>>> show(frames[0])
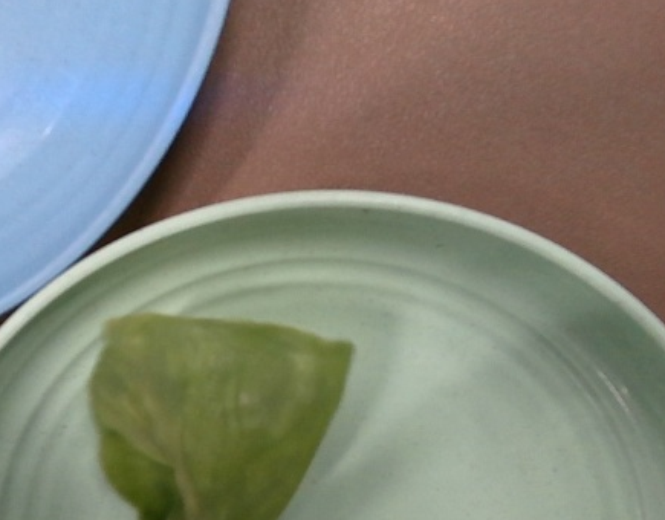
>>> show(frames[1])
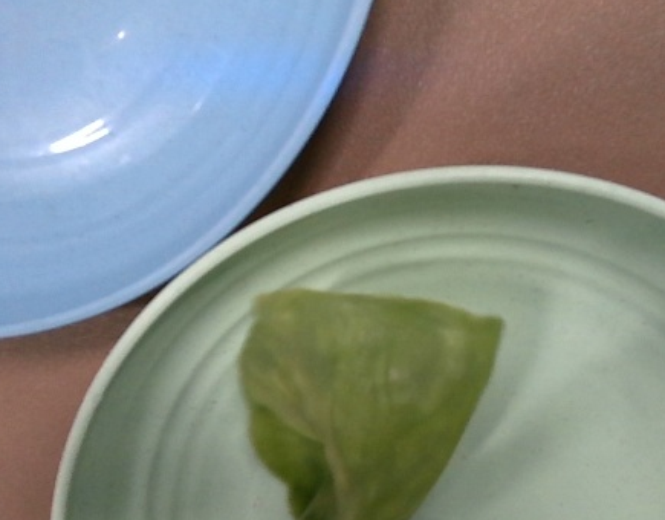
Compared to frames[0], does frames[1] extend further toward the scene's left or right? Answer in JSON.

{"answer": "left"}

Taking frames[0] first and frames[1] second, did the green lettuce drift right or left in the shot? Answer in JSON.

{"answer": "right"}

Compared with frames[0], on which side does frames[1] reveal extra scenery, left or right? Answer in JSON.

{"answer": "left"}

